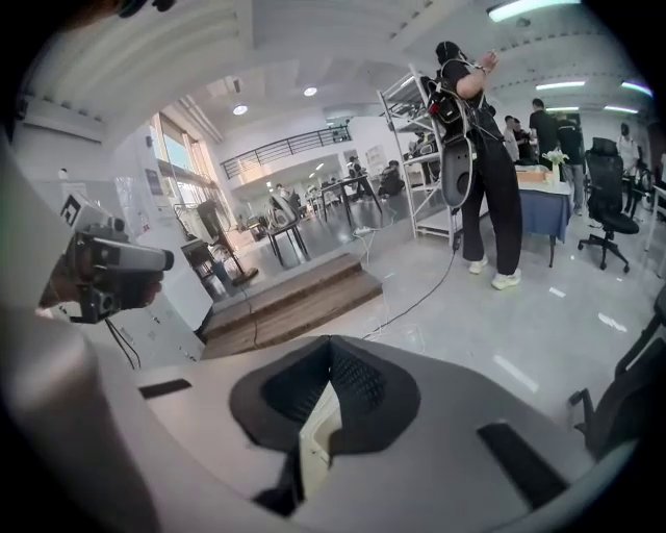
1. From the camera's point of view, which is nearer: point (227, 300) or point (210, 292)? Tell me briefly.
That would be point (227, 300).
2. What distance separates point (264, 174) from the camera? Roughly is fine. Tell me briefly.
Somewhere near 5.7 m.
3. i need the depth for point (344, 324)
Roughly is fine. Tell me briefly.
Around 1.2 m.
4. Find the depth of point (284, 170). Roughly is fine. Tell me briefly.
The depth is 5.8 m.
